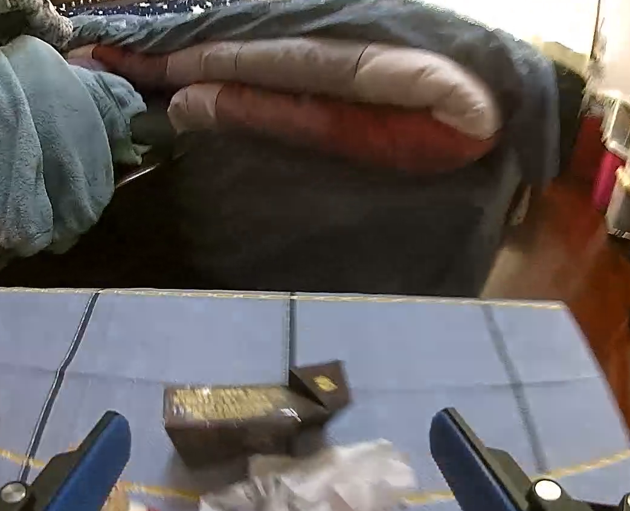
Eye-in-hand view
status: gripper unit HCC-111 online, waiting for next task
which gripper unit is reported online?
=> HCC-111
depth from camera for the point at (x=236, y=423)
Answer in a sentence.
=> Its depth is about 0.150 m.
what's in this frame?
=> A dark box with gold markings and some crumpled whitish material sit on a blue-grey surface between two gripper fingers, with folded bedding behind.
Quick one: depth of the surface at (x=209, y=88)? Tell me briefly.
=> Roughly 0.577 m from the viewpoint.
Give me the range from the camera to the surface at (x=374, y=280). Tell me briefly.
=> Depth: 0.546 m.
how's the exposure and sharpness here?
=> The image is a bit soft, with a blown-out bright patch at the top right and deep shadow in the middle.
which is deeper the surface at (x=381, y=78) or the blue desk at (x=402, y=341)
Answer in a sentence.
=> I'd go with the surface at (x=381, y=78).
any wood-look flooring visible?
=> Yes, on the right
